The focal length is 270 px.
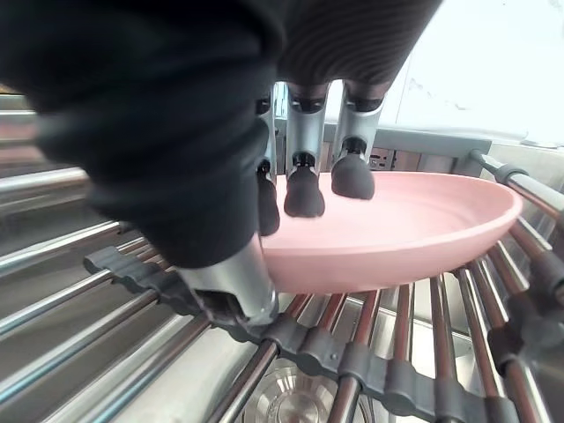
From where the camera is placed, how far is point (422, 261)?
83 millimetres

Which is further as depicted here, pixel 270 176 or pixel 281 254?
pixel 270 176

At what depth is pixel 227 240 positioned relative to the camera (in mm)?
60

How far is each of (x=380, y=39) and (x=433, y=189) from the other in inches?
7.10

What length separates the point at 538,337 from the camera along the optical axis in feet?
0.284

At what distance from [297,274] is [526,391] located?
78 millimetres

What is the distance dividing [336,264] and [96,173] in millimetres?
64

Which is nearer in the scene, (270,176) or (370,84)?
(370,84)

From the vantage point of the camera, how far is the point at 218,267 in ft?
0.212

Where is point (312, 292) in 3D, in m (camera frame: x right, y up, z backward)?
(0.013, -0.024, -0.090)

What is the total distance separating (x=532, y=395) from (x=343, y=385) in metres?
0.056

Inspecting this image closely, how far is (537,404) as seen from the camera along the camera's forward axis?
0.252 ft

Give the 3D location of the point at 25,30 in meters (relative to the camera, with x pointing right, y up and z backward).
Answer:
(-0.033, 0.026, -0.034)

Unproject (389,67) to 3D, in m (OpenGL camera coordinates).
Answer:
(0.033, 0.044, -0.075)

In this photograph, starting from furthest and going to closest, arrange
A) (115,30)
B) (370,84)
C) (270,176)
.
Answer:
(270,176) → (370,84) → (115,30)

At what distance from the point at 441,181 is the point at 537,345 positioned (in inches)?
5.93

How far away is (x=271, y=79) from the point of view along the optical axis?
0.058 m

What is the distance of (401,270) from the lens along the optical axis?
8.4 cm

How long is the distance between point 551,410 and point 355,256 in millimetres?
124

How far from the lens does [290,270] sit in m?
0.083

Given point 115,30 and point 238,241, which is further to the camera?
point 238,241

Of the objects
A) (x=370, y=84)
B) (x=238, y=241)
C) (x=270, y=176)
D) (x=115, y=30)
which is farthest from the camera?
(x=270, y=176)

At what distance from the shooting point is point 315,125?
0.129m
